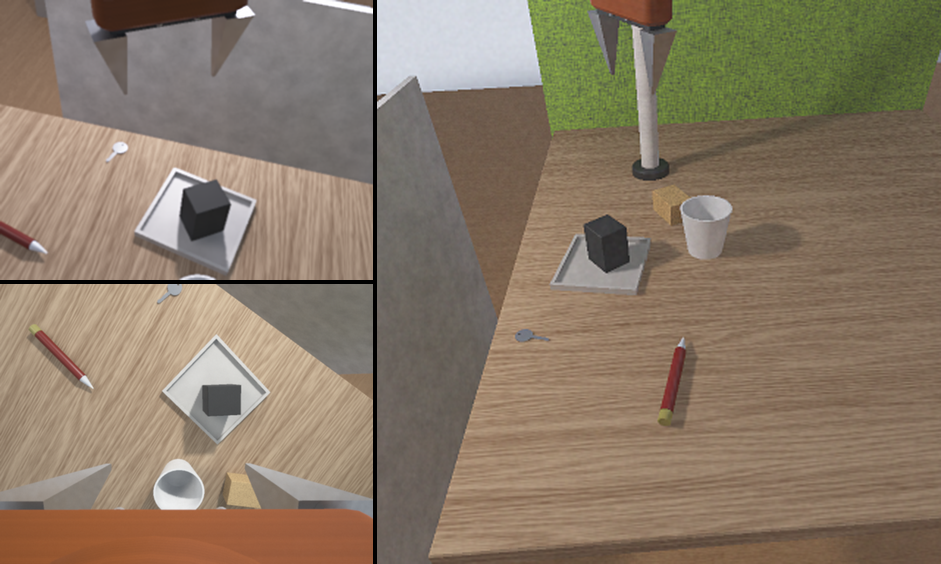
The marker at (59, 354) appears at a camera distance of 0.435 m.
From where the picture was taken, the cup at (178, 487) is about 0.506 m away.
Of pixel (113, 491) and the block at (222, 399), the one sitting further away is pixel (113, 491).
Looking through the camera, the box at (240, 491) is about 0.475 m away.
